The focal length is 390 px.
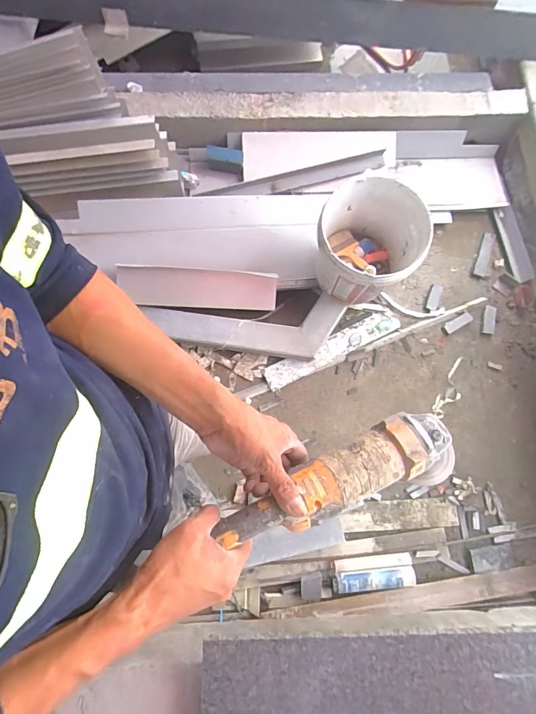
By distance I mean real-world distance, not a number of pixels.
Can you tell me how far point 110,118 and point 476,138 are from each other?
144.0 cm

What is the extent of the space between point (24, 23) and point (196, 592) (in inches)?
86.89

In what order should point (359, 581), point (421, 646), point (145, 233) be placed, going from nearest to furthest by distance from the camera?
point (421, 646) < point (359, 581) < point (145, 233)

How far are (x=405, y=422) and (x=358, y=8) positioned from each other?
5.671ft

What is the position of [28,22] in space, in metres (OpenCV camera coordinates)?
(-0.977, -1.366, 1.595)

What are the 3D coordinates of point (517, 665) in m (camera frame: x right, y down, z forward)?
(0.333, 0.411, 0.521)

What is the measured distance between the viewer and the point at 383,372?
4.845ft

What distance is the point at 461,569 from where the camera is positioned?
1.291m

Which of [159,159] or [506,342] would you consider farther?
[506,342]

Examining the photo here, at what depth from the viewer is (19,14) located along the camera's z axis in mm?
1584

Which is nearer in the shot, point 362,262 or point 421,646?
point 421,646

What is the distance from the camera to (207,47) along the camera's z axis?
69.10 inches

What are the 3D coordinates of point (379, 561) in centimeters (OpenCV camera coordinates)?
(36.1, 66.4, 126.7)

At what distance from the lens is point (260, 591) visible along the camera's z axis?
1.254 m

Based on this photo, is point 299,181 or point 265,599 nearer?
point 265,599

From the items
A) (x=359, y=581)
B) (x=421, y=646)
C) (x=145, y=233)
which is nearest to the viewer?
(x=421, y=646)

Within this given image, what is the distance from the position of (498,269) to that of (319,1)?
4.015 ft

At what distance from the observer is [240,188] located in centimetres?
155.8

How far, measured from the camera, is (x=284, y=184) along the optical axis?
1.568 metres

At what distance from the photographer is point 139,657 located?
558mm

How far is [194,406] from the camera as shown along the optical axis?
404 millimetres

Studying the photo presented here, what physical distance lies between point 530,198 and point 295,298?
1.039 meters

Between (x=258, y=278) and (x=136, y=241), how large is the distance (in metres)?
0.463
